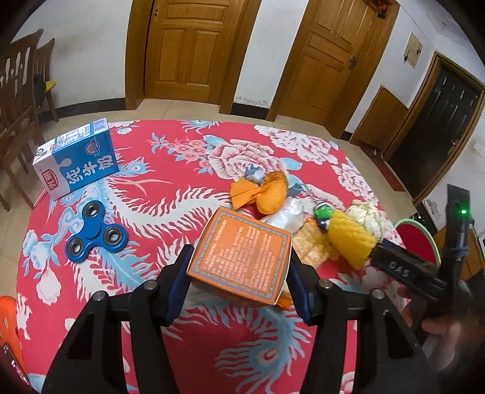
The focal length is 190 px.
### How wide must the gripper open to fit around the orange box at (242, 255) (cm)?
about 4.9 cm

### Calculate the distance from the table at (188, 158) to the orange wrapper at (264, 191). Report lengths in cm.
about 11.9 cm

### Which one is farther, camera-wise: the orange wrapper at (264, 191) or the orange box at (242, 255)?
the orange wrapper

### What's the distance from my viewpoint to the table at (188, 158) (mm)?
about 245 mm

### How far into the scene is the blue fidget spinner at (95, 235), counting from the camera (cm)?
about 13.6 cm

